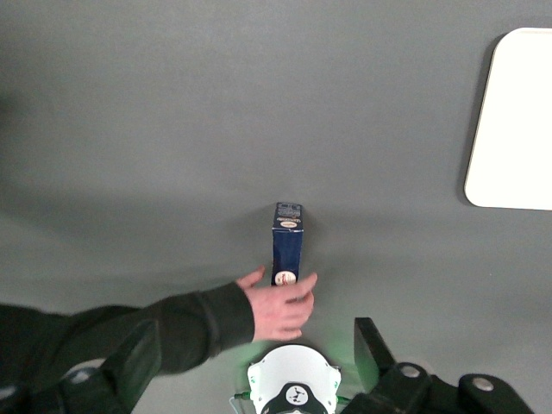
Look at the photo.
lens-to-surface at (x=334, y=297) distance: 59.1cm
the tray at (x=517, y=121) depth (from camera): 48.0cm
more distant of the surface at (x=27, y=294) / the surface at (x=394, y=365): The surface at (x=27, y=294)
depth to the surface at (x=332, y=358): 63.5cm
